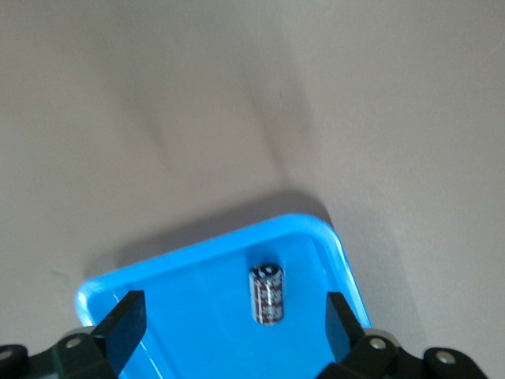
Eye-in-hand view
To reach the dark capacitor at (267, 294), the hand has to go right.
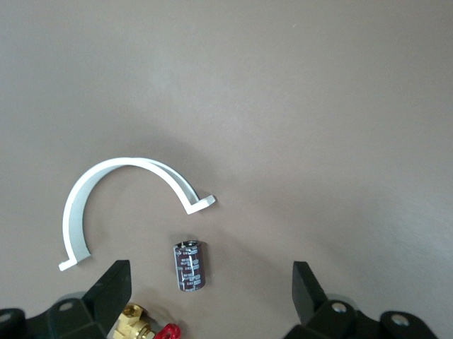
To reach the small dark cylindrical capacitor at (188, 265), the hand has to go left.
